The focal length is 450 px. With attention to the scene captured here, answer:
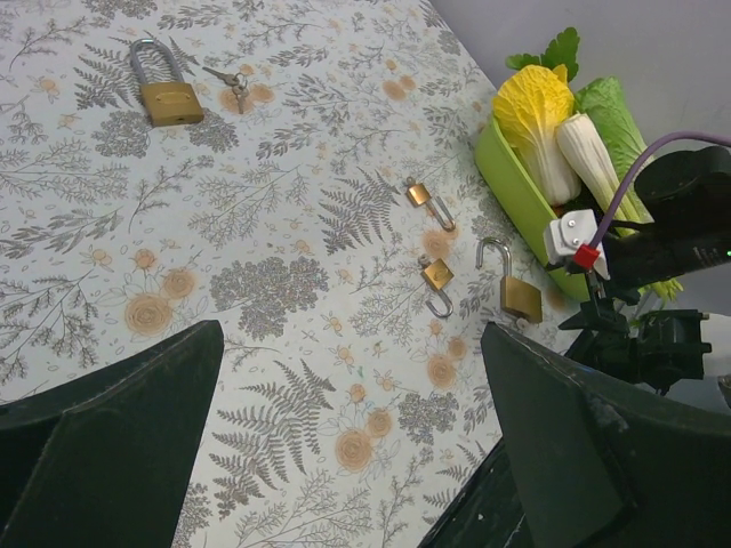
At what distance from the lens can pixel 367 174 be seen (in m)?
0.60

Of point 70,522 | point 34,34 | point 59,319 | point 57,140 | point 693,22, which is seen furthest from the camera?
point 693,22

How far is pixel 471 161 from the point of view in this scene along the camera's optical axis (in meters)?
0.71

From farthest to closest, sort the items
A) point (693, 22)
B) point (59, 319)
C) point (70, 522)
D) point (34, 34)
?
point (693, 22)
point (34, 34)
point (59, 319)
point (70, 522)

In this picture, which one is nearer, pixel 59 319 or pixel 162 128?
pixel 59 319

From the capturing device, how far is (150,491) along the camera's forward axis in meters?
0.10

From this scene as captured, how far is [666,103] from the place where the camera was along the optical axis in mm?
698

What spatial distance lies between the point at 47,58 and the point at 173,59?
0.413 feet

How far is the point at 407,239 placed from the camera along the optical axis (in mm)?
587

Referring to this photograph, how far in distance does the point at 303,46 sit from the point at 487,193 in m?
0.35

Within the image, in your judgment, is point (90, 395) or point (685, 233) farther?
point (685, 233)

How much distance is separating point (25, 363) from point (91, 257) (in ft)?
0.34

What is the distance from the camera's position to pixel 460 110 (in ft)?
2.47

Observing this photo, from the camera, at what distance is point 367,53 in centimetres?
69.7

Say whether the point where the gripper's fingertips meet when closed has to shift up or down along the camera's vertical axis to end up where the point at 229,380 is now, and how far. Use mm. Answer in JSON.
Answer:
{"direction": "down", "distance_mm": 78}

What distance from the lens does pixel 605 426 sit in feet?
0.25

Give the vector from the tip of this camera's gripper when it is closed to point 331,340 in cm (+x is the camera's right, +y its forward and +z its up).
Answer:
(-2.5, 33.4, -4.9)

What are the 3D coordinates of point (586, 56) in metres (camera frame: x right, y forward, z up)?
(0.385, 0.742, 0.371)

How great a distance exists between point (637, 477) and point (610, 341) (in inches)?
26.26

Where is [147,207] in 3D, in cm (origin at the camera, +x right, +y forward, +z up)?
(-20.9, 44.7, 7.1)

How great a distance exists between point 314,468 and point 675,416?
1.304 feet

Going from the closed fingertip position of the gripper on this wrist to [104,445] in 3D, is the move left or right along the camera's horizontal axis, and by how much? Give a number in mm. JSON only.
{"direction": "left", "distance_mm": 45}

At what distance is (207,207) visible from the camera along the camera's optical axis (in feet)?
1.56

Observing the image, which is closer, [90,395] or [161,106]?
[90,395]

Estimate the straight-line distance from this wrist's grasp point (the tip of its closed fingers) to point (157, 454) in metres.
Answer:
0.07

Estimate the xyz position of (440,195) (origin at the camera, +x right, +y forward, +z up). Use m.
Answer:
(0.121, 0.647, 0.119)

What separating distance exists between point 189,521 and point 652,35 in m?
0.87
